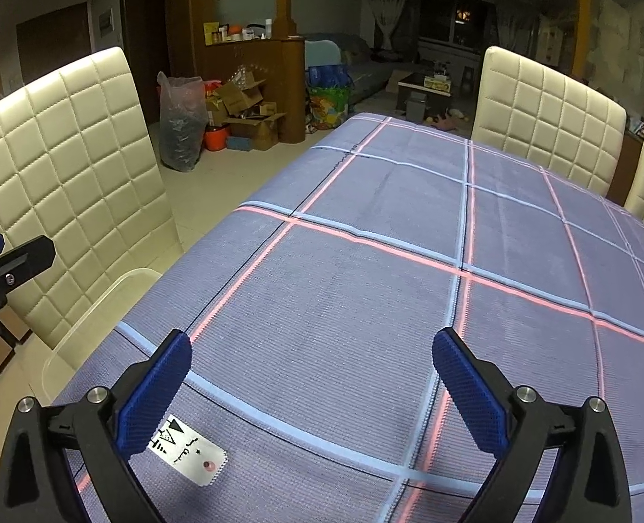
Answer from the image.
### What's the camera depth reading for the spot at 551,227? Reply in plain English.
The spot at 551,227 has a depth from the camera of 28.8 cm.

### Where in the image can you see a small white tag?
190,456

### Say how far the spot at 251,466 is from the spot at 162,99. Reply in plain English.
Straight-line distance, the spot at 251,466 to the spot at 162,99: 232.5 cm.

### Give the pixel coordinates of any worktop.
408,280

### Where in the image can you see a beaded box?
I don't see the beaded box anywhere in the frame.

